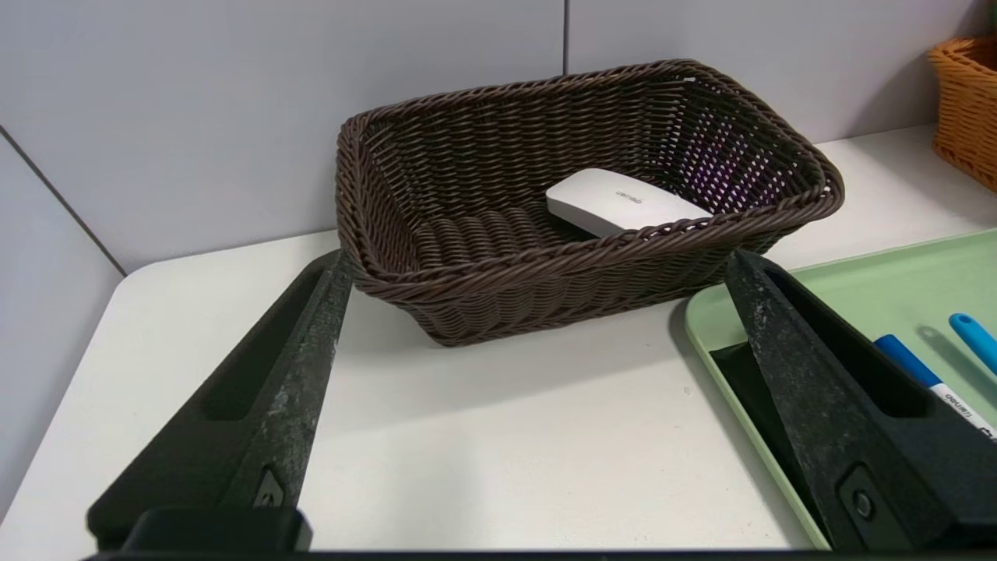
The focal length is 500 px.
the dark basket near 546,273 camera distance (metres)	0.264
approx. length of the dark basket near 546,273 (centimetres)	29.4
